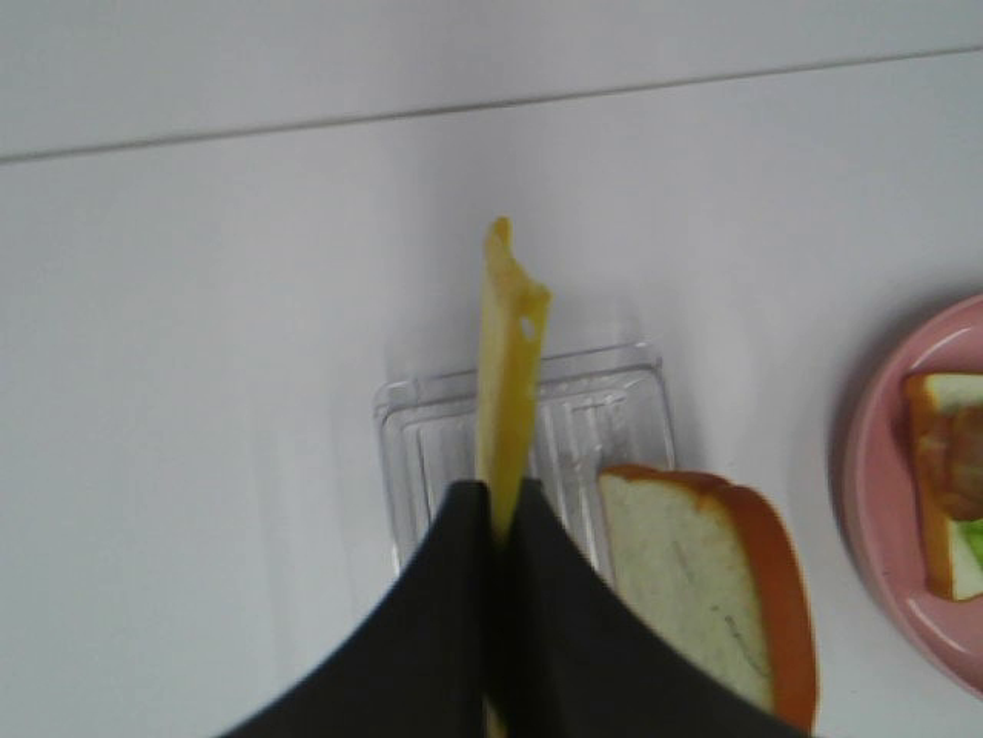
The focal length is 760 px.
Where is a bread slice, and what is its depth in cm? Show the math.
Pixel: (937, 395)
Opposite edges: (943, 374), (943, 597)
Apparent size = 597 - 374 = 223 px
Actual size ≈ 10.8 cm
Distance = focal length * actual size / apparent size = 760 * 10.8 / 223 = 36.8 cm
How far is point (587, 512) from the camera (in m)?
0.385
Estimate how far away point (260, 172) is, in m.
0.399
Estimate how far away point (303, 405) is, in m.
0.385
